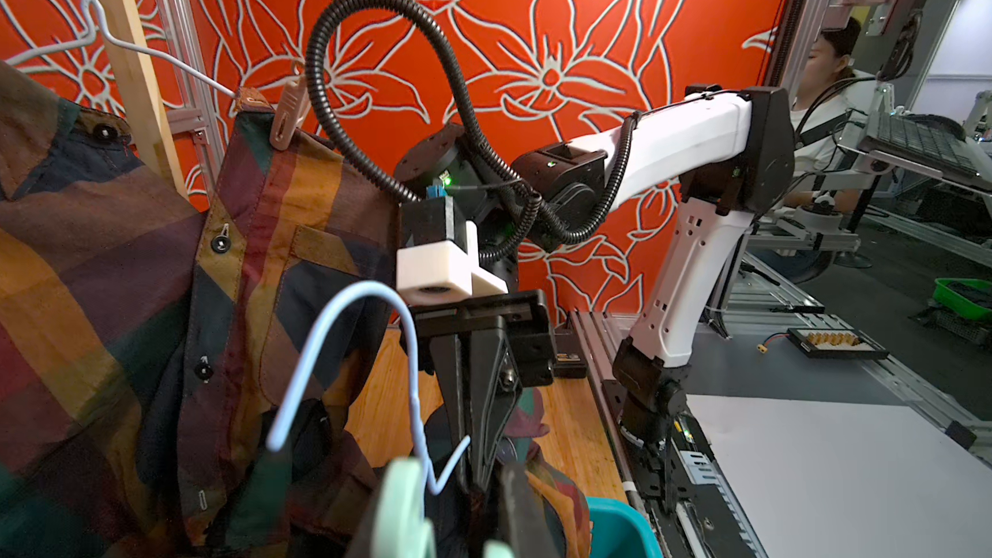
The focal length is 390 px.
### Using clock directions with 12 straight ahead, is the paler clothespin located at (295, 104) nearer 9 o'clock or 3 o'clock for someone behind the camera facing the same way?
1: 9 o'clock
2: 3 o'clock
1: 9 o'clock

### Would cropping away the right half of the photo leave the part of the plaid shirt located at (102, 323) in it?
1: yes
2: no
1: yes

### Could the gripper sweep through the whole right half of the photo and hit the paler clothespin located at (295, 104)?
1: no
2: yes
1: no

